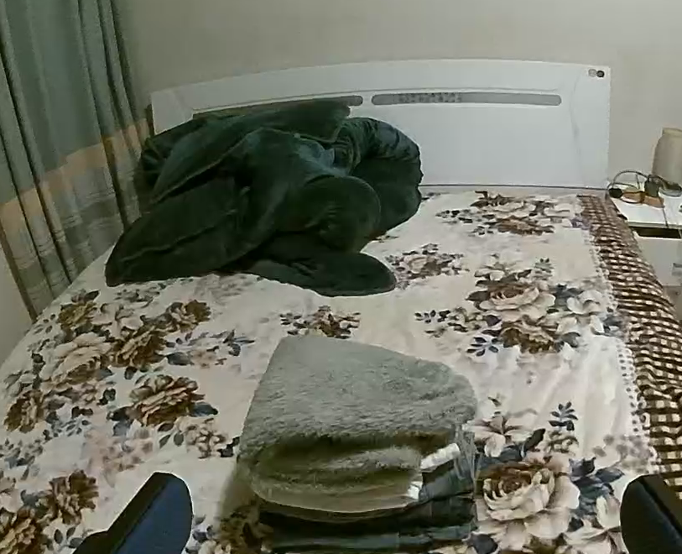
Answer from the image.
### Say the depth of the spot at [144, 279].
165cm from the camera.

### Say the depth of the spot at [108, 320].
147cm from the camera.

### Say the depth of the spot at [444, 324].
127cm from the camera.

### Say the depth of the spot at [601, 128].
197cm from the camera.

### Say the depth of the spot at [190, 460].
95cm from the camera.

